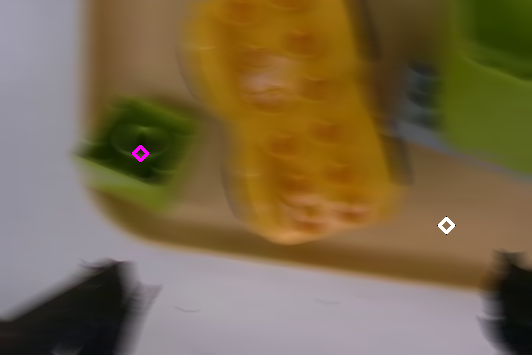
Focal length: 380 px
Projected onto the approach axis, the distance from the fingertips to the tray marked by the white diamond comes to 7.0 cm.
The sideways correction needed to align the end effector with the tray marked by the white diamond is 6.3 cm to the right.
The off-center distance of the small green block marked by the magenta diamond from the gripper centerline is 6.8 cm to the left.
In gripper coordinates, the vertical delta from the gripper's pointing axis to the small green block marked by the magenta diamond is 0.2 cm up.
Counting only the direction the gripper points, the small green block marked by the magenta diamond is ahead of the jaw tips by 6.7 cm.
